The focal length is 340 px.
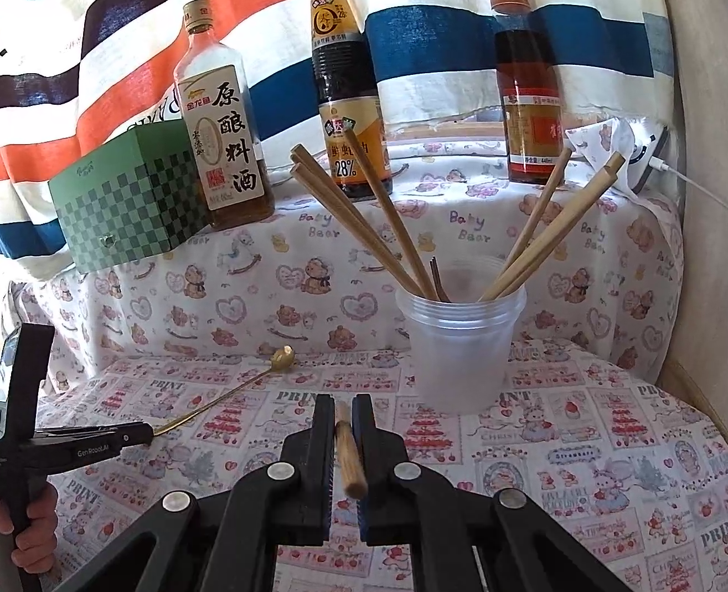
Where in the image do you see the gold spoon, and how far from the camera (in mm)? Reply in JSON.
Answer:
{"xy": [232, 392], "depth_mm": 317}

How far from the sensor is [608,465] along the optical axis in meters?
0.175

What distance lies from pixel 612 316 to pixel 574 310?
44 mm

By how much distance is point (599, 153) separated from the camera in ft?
0.972

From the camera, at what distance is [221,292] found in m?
0.332

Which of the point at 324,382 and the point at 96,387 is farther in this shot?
the point at 96,387

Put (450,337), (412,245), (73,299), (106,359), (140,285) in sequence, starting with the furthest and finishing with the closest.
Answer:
(106,359) → (73,299) → (140,285) → (450,337) → (412,245)

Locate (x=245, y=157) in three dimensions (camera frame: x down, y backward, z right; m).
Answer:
(-0.135, -0.294, -0.112)

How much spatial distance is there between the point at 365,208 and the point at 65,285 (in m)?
0.447

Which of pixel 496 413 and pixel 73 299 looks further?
pixel 73 299

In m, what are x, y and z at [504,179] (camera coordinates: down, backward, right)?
(-0.127, -0.333, 0.153)

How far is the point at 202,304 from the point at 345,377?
173mm

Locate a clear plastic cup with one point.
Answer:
[459,353]

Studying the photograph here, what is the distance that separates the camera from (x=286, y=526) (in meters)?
0.058

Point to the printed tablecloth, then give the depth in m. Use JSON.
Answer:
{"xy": [592, 469], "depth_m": 0.178}

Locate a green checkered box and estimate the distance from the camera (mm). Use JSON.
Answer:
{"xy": [127, 203], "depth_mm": 272}

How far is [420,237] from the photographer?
294mm

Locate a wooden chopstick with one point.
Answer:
[349,455]

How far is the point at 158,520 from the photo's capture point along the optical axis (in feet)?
0.154

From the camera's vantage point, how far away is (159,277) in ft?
1.091

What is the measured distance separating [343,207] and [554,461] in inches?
8.81

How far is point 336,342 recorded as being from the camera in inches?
13.86
